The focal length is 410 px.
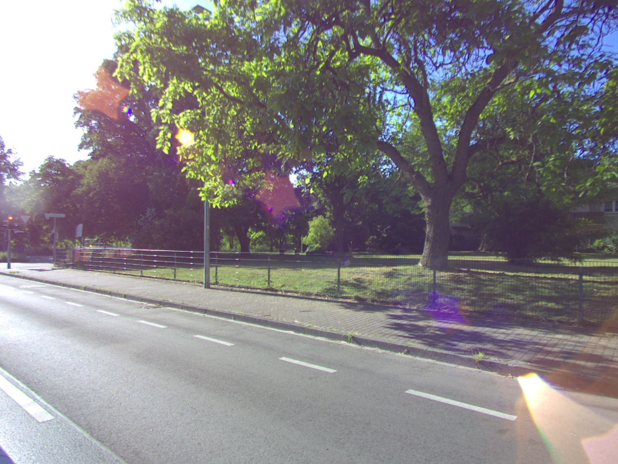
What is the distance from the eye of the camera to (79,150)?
1203 inches

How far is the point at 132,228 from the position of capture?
24.1 metres

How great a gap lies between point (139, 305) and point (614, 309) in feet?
34.9

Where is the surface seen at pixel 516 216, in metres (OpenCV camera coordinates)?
(8.57, -0.64, 17.10)

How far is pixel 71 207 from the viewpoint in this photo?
25.8m

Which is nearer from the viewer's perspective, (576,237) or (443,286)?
(443,286)

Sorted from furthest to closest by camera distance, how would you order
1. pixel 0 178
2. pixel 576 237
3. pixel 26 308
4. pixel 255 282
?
1. pixel 0 178
2. pixel 576 237
3. pixel 255 282
4. pixel 26 308

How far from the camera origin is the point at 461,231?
47647 mm

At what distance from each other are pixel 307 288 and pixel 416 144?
5677 millimetres

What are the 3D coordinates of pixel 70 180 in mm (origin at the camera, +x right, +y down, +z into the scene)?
(-14901, -3105, 25820)

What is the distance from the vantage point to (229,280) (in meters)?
14.7

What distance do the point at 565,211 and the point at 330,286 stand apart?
10.5 meters

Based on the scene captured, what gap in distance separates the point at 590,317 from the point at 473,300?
2188mm

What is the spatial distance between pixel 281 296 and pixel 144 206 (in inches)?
673

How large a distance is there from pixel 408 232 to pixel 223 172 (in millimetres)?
24297

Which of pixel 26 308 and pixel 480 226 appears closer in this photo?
pixel 26 308

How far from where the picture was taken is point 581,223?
16.0 m

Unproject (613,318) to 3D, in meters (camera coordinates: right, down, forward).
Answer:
(5.18, 1.43, 7.04)

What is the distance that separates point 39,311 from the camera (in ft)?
31.6

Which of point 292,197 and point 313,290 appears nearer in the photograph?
point 313,290

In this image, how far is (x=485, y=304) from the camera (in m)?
7.88

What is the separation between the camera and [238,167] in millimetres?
12476

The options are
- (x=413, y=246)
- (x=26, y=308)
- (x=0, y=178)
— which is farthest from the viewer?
(x=0, y=178)
